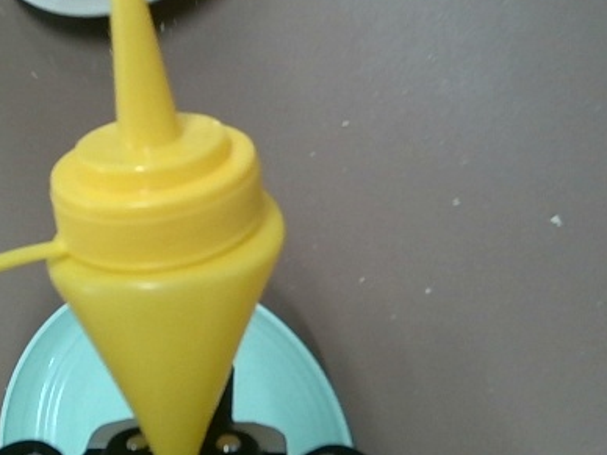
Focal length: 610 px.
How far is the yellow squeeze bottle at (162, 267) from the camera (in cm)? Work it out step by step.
Physical size ≈ 3.4 cm
Edges: (56, 236), (259, 296)
Apparent size = sqrt((259 - 56)^2 + (296 - 236)^2) = 212 px
Depth = focal length * physical size / apparent size = 610 * 3.4 / 212 = 9.8 cm
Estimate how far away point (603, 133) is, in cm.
28.5
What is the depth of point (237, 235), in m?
0.094
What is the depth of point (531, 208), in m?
0.291
